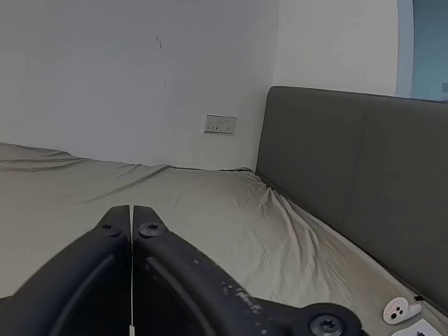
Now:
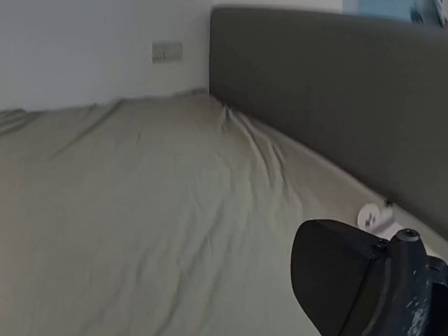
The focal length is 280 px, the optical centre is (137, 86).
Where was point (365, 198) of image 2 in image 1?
[396, 292]
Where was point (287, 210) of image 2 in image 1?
[312, 295]
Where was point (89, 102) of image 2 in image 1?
[134, 161]
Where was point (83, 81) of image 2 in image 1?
[132, 139]
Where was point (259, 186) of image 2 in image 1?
[289, 268]
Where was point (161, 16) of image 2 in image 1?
[219, 90]
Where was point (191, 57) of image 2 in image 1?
[242, 135]
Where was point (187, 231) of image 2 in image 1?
hidden
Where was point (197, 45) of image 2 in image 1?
[250, 124]
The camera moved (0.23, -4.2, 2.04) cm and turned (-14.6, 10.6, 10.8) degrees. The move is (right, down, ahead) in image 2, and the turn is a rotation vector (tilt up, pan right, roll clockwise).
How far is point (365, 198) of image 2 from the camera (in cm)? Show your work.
Match in image 1: (396, 292)
Lens distortion: too large to triangulate
Depth by eye ≈ 59.0 cm
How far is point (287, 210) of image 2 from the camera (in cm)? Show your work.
Match in image 1: (312, 295)
Lens distortion: too large to triangulate
Depth by eye ≈ 62.6 cm
